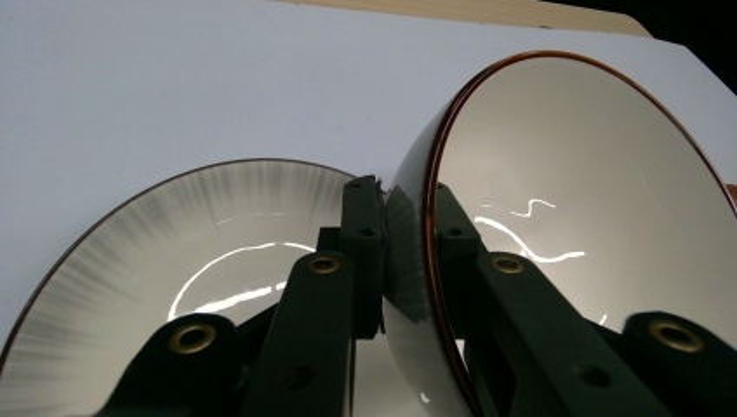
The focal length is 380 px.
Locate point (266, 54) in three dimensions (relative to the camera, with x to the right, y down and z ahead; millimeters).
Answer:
(-73, -111, 271)

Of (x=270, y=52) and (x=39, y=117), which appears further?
(x=270, y=52)

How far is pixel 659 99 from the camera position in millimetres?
435

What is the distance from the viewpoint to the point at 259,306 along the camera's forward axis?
175 mm

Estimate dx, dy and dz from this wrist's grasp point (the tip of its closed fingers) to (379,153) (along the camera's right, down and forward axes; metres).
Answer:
(-0.002, -0.039, 0.144)

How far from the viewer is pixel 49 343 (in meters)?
0.13

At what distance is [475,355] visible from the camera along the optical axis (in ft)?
0.24

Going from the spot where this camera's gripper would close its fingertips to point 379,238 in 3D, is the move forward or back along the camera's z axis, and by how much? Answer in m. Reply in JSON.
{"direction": "back", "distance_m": 0.030}

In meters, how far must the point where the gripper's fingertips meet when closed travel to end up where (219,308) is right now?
0.10

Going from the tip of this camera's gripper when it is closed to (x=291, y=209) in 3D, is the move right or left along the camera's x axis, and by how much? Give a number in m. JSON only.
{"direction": "left", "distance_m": 0.050}

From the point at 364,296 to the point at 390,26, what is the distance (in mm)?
317

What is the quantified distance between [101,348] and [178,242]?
0.05m

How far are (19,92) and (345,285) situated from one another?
23.4 centimetres

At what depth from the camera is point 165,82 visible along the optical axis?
0.23 m

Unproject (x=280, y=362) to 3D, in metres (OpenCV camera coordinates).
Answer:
(-0.012, 0.021, 0.052)

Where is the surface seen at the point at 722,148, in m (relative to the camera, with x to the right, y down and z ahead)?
(0.398, -0.068, 0.421)

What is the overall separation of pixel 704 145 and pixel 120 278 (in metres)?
0.55

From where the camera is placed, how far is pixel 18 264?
15.8cm

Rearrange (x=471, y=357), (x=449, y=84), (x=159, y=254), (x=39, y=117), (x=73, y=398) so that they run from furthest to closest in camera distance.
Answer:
(x=449, y=84) > (x=39, y=117) > (x=159, y=254) > (x=73, y=398) > (x=471, y=357)

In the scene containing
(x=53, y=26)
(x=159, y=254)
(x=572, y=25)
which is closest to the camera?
(x=159, y=254)

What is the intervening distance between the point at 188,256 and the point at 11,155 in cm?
10.1

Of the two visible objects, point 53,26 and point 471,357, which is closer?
point 471,357

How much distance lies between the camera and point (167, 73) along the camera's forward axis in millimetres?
235

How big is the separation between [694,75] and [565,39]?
0.22 m

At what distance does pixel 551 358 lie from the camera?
5.2 centimetres

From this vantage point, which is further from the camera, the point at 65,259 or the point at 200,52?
the point at 200,52

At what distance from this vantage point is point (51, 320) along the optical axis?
132mm
